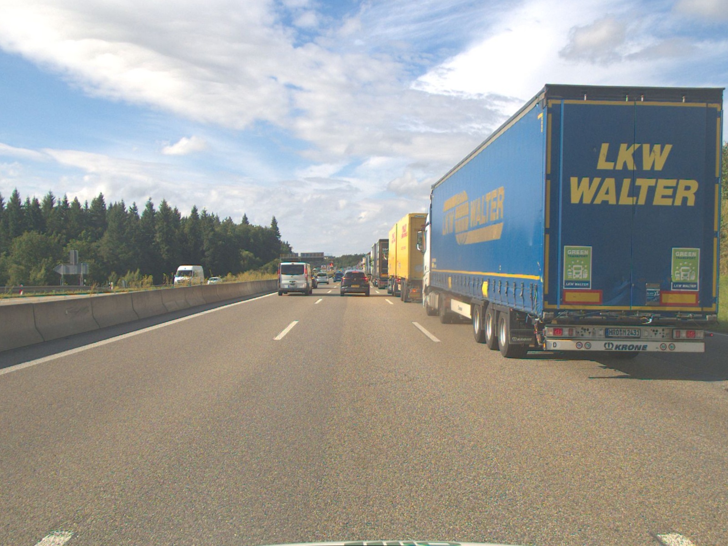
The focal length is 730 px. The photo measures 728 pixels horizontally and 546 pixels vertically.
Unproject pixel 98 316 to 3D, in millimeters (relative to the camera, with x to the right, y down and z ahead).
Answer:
(-6980, 1098, 19301)

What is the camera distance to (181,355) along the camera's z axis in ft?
44.0

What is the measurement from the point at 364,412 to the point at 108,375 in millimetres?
4906

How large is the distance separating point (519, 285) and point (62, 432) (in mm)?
7347

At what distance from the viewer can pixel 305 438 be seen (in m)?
6.81

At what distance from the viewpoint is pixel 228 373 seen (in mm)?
11140

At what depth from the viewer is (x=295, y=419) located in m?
7.65

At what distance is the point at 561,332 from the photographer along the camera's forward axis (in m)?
10.6

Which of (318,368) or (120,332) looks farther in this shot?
(120,332)

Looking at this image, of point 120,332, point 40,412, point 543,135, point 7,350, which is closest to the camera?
point 40,412

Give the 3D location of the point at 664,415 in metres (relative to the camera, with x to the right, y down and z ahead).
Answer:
(3.24, 1.47, 7.94)

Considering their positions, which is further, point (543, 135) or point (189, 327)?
point (189, 327)

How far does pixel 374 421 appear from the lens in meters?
7.55

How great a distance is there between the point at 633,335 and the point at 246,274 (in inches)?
1627

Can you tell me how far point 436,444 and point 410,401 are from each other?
2348 mm

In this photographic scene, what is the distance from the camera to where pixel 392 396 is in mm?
8972

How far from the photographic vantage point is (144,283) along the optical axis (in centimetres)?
2588

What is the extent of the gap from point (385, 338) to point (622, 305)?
23.6ft

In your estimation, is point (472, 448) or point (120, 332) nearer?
point (472, 448)

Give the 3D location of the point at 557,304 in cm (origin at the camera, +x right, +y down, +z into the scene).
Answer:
(272, 42, 1036)

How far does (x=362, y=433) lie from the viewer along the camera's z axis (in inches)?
275

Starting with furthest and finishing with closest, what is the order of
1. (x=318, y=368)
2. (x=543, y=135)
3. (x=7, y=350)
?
(x=7, y=350) > (x=318, y=368) > (x=543, y=135)

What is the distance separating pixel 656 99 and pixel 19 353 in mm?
11893
